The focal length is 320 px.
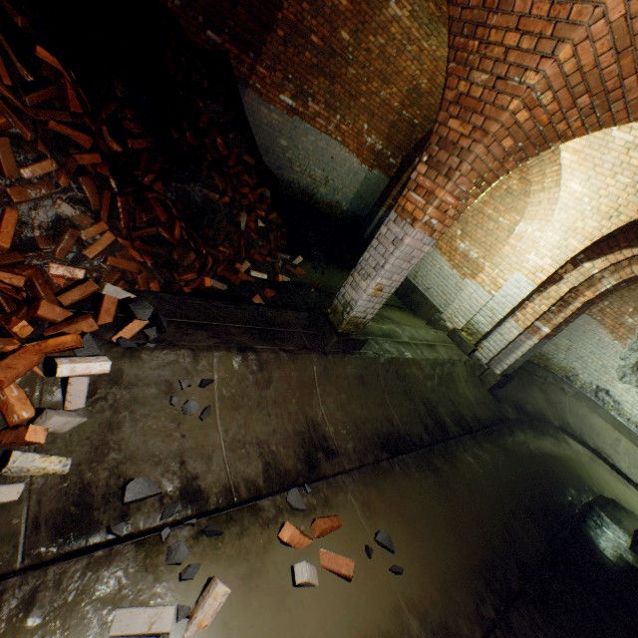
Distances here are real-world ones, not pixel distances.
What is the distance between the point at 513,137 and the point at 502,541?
14.8 feet

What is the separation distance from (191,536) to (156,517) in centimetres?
32

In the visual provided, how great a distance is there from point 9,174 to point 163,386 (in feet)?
6.42

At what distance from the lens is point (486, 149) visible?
2.91 metres

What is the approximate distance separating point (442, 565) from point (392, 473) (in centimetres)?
95

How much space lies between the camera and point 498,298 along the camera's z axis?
647 cm

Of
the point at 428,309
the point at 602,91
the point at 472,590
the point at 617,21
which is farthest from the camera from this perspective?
the point at 428,309

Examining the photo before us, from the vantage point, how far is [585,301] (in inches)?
224

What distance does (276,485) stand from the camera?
278 cm

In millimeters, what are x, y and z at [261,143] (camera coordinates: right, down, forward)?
(-1245, -3822, 6930)

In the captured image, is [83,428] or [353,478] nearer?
[83,428]

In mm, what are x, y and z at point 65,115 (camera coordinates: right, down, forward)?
(-2159, -1735, 2715)

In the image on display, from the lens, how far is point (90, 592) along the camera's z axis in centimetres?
184

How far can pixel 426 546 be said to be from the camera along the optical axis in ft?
10.7

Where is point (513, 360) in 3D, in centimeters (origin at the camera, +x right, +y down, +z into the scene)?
(391, 83, 641)

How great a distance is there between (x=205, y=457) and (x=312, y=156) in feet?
23.4

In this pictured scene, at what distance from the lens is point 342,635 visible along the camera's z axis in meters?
2.32

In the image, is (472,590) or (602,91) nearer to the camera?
(602,91)

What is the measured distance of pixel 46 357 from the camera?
226 cm

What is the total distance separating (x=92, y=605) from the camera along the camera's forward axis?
5.94ft

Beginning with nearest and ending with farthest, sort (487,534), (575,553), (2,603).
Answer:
1. (2,603)
2. (487,534)
3. (575,553)

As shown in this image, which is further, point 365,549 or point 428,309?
point 428,309

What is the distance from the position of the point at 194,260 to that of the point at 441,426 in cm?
424
